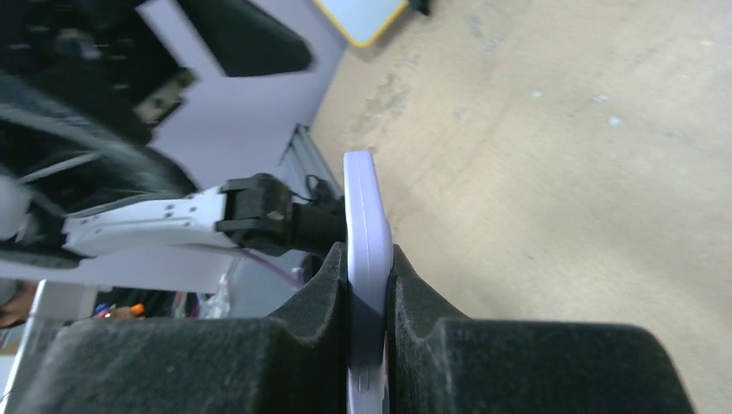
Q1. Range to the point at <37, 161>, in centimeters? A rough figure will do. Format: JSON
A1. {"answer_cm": 15}

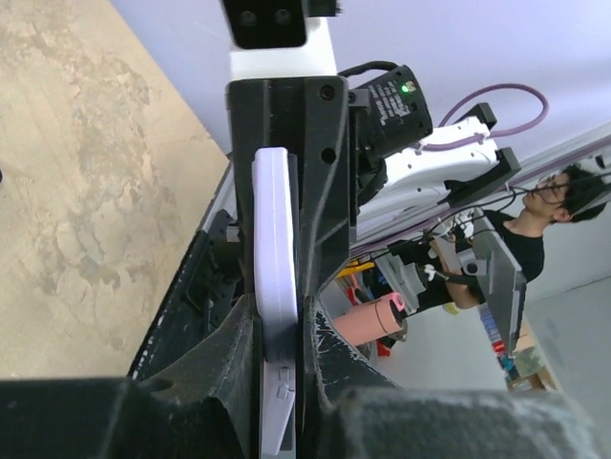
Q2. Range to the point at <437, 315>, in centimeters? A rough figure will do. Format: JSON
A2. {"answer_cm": 311}

